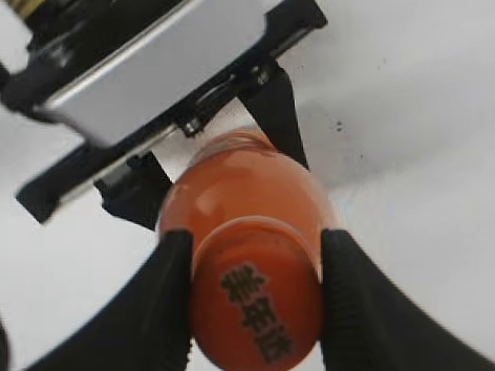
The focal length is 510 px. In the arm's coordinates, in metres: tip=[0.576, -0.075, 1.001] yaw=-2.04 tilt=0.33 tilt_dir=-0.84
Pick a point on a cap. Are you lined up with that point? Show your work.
Cap: at (256, 314)
Going straight down, the gripper lands at: (258, 271)
Offset right in the image ≈ -0.002 m
Offset up in the image ≈ -0.004 m
Image right, in the arm's axes = (cos(yaw), sin(yaw)) = (cos(-2.04), sin(-2.04)) = (-0.452, -0.892)
Image up, in the arm's axes = (-sin(yaw), cos(yaw)) = (0.892, -0.452)
Move = offset right * image right + offset up * image up = -0.002 * (-0.452, -0.892) + (-0.004) * (0.892, -0.452) = (-0.003, 0.004) m
Target = tip + move = (0.576, -0.075) + (-0.003, 0.004) = (0.573, -0.071) m
Length of the move = sqrt((-0.003)^2 + 0.004^2) = 0.005 m
Lined up (within 0.02 m)? 0.005 < 0.02, so yes
